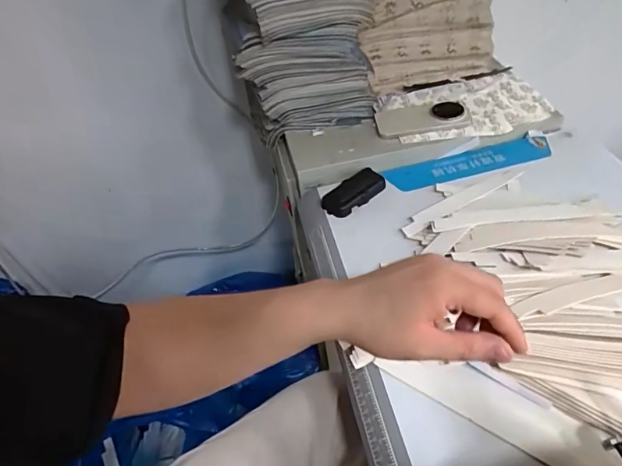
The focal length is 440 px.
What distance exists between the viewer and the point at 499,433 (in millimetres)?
425

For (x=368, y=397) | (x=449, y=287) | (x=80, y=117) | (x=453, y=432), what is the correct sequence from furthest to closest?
1. (x=80, y=117)
2. (x=368, y=397)
3. (x=453, y=432)
4. (x=449, y=287)

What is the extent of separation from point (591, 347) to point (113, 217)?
1.006 m

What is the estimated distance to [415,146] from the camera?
2.394ft

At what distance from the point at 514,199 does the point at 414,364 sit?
0.321 metres

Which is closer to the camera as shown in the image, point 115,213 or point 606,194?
point 606,194

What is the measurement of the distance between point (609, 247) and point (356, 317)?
1.358ft

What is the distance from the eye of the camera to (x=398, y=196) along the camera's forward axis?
2.260 feet

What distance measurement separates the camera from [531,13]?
0.961 m

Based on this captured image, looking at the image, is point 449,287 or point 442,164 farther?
point 442,164

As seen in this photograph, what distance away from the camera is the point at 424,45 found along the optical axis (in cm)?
79.3

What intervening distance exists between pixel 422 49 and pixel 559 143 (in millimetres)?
296

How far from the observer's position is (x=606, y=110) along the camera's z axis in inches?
50.18

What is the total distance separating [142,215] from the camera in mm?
1088

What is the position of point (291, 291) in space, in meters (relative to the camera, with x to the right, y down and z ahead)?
(-0.016, 0.048, 0.363)

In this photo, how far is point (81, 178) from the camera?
3.223 ft

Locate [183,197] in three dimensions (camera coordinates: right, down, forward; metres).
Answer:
(-0.302, -0.085, 1.063)

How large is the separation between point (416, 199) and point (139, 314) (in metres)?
0.447

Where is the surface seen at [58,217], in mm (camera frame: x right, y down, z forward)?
(-583, -35, 1056)

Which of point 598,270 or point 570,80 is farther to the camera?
point 570,80

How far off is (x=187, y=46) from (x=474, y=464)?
744 mm

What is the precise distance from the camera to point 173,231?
1.131 meters

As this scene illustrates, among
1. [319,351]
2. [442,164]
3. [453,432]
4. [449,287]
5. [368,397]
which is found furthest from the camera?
[319,351]
